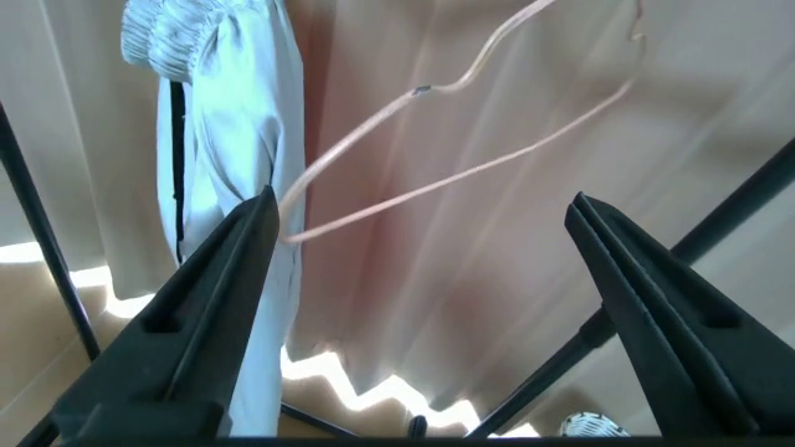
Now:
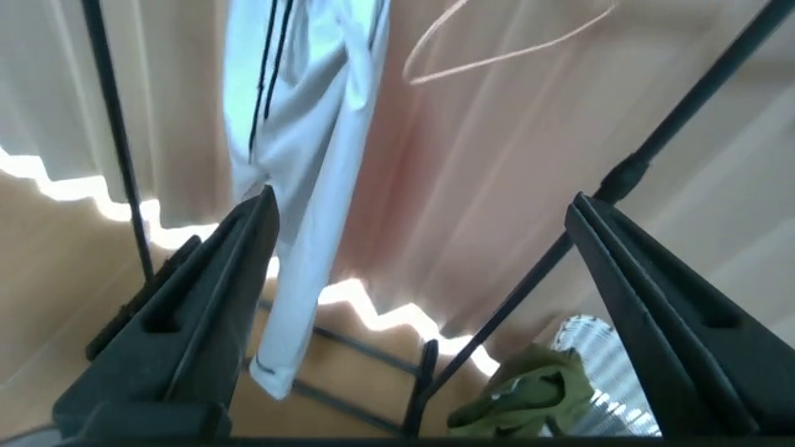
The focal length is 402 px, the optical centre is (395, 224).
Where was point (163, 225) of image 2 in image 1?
[117, 295]
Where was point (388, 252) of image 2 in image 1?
[366, 328]
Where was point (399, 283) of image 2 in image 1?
[380, 356]
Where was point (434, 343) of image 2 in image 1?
[421, 419]
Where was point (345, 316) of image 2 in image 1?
[320, 392]
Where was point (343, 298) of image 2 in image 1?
[317, 372]
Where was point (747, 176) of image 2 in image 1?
[779, 268]
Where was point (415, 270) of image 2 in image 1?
[397, 345]
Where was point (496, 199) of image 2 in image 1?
[485, 283]
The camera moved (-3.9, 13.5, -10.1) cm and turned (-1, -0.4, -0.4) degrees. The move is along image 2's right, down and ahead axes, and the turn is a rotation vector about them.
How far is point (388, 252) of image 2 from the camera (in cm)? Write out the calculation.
Match in image 1: (366, 328)
Lens distortion: small
Without the rotation = (366, 328) rotated by (1, 0.4, 0.4) degrees = (368, 320)
Disparity in y = 320 - 252 = 68 px
Pixels from centre = 320 - 224 = 96 px
Depth = (focal length * move down - pixels from centre * move ahead) / disparity = (402 * 13.5 - 96 * (-10.1)) / 68 = (5427 - (-969.6)) / 68 = 6396.6 / 68 = 94.1 cm
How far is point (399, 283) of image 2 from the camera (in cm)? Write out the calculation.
Match in image 1: (380, 356)
Lens distortion: small
Without the rotation = (380, 356) rotated by (1, 0.4, 0.4) degrees = (382, 348)
Disparity in y = 348 - 283 = 65 px
Pixels from centre = 348 - 224 = 124 px
Depth = (focal length * move down - pixels from centre * move ahead) / disparity = (402 * 13.5 - 124 * (-10.1)) / 65 = (5427 - (-1252.4)) / 65 = 6679.4 / 65 = 102.8 cm
